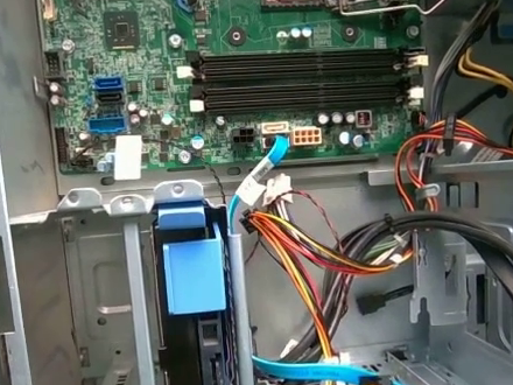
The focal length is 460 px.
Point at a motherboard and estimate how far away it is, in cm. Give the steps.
Pixel: (204, 56)
Opposite edges: (44, 63), (419, 63)
Size in the image = 419 - 44 = 375 px
Physical size ≈ 23.2 cm
Distance = focal length * physical size / size in the image = 460 * 23.2 / 375 = 28.5 cm
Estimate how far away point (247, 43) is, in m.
0.293
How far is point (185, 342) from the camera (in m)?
0.172
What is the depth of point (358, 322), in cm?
33.9
